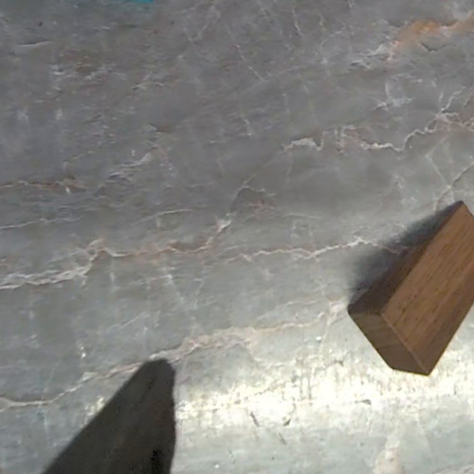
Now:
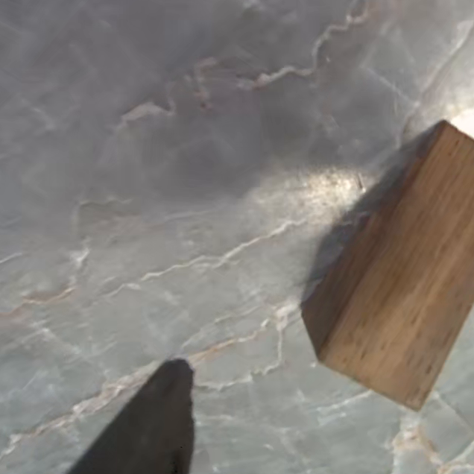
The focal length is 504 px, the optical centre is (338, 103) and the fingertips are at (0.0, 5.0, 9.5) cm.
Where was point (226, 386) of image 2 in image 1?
[274, 366]
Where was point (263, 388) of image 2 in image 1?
[299, 374]
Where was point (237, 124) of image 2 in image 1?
[352, 166]
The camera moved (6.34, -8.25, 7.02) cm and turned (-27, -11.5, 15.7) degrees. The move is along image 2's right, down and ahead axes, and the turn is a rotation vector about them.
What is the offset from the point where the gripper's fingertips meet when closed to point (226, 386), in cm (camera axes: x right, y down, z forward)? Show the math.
Same point in image 1: (274, 366)
Lens distortion: small
With the camera's turn undone = (274, 366) rotated by (27, 11.5, -15.7) degrees = (413, 104)
Shift in y = 104 - 386 = -282 px
Pixels from centre = 104 - 103 = 1 px
Depth = (focal length * move down - pixels from centre * move ahead) / shift = (504 * (-8.25) - 1 * 7.02) / (-282) = (-4158 - 7.02) / (-282) = -4165.02 / (-282) = 14.8 cm
Right of the camera: about -3.3 cm
Down from the camera: about 7.8 cm
Offset = (right, down, depth) - fingertips = (-3.3, 7.8, 14.8) - (0.0, 5.0, 9.5) = (-3.3, 2.8, 5.3) cm
Between the fingers? no
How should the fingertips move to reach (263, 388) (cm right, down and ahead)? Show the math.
Same point in image 1: (299, 374)
Lens distortion: small
With the camera's turn undone = (299, 374) rotated by (27, 11.5, -15.7) degrees = (436, 105)
Shift in y = 105 - 388 = -283 px
Pixels from centre = 105 - 103 = 2 px
Depth = (focal length * move down - pixels from centre * move ahead) / shift = (504 * (-8.25) - 2 * 7.02) / (-283) = (-4158 - 14.04) / (-283) = -4172.04 / (-283) = 14.7 cm
Right of the camera: about -2.2 cm
Down from the camera: about 7.8 cm
Offset = (right, down, depth) - fingertips = (-2.2, 7.8, 14.7) - (0.0, 5.0, 9.5) = (-2.2, 2.8, 5.2) cm
Between the fingers? no
